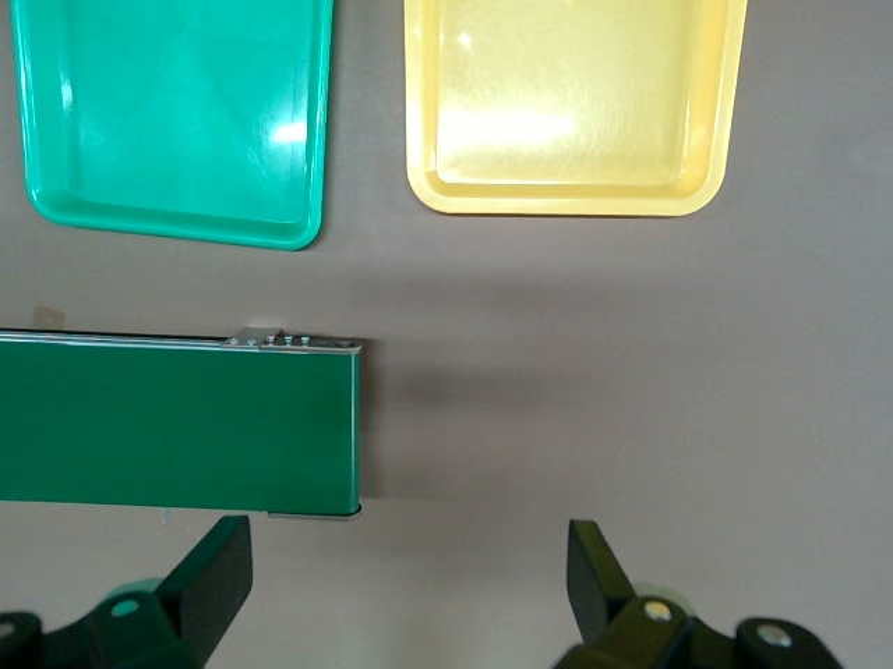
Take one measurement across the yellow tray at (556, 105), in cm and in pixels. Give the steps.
Actual size ≈ 26.4 cm
Opposite edges: (408, 108), (731, 108)
Size in pixels = 731 − 408 = 323 px
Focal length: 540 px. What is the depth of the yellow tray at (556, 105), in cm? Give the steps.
Distance = focal length × actual size / size in pixels = 540 × 26.4 / 323 = 44.1 cm
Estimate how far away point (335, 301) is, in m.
0.503
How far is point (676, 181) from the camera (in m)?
0.469
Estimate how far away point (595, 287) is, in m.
0.497
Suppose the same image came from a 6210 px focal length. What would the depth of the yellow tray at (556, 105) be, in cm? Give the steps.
Distance = focal length × actual size / size in pixels = 6210 × 26.4 / 323 = 507.6 cm
